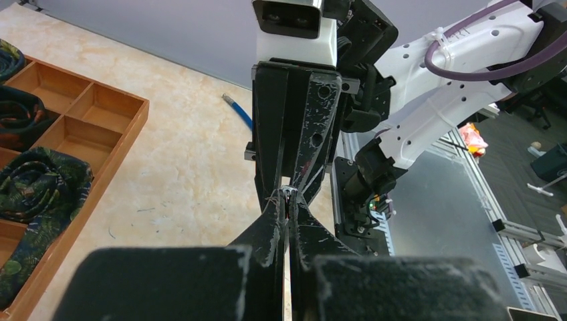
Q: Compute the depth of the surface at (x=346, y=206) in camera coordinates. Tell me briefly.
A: I'd say 593 mm.
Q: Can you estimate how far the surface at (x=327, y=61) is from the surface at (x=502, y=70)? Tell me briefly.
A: approx 273 mm
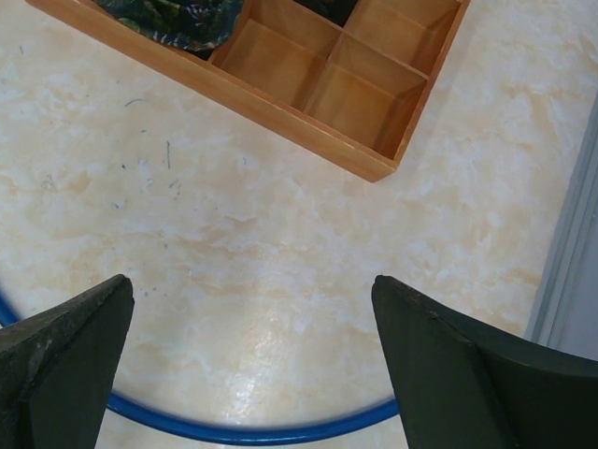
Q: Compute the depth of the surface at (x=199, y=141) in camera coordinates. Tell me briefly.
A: I'd say 351 mm.
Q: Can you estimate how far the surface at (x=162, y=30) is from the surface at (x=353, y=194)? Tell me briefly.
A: approx 211 mm
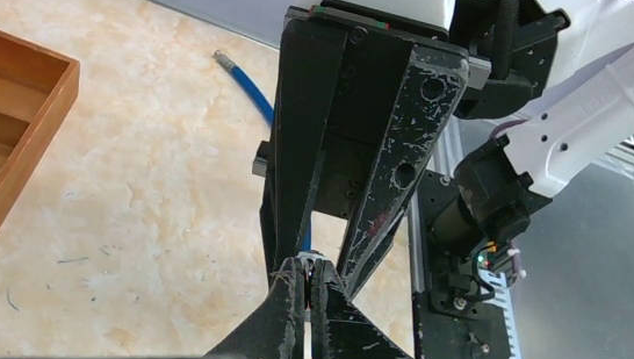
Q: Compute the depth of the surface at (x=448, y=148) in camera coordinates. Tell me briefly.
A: I'd say 720 mm.
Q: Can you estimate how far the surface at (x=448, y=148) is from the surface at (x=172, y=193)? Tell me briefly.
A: approx 405 mm
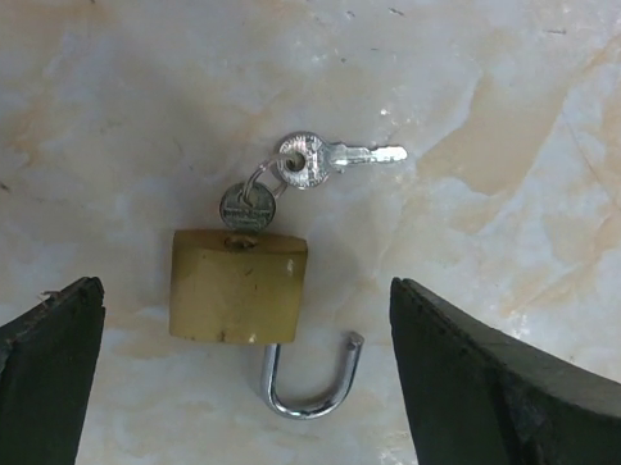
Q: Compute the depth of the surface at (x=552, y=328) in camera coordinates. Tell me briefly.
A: I'd say 185 mm.
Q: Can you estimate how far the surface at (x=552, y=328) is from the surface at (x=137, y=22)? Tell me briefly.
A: approx 154 mm
